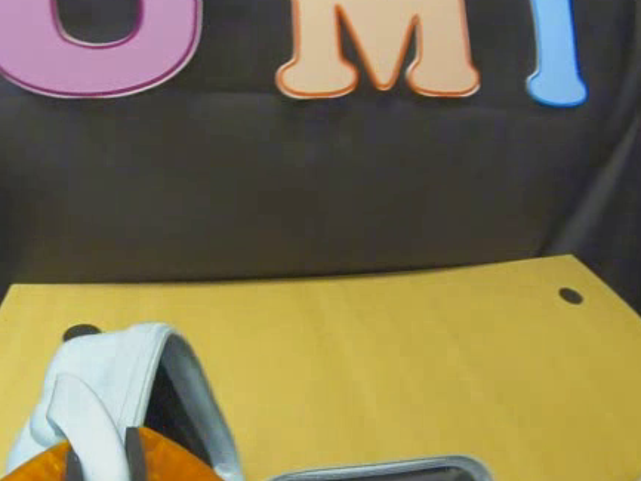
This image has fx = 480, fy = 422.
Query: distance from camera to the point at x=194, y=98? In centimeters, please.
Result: Roughly 55.1 cm from the viewpoint.
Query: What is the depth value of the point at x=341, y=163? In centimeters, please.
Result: 67.8 cm or so.
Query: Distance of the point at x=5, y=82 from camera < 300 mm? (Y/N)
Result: N
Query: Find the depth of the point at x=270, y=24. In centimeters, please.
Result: I'd say 53.6 cm.
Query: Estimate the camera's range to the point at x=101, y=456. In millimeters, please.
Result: Close to 103 mm.
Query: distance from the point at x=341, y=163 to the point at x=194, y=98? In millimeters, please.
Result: They're about 234 mm apart.
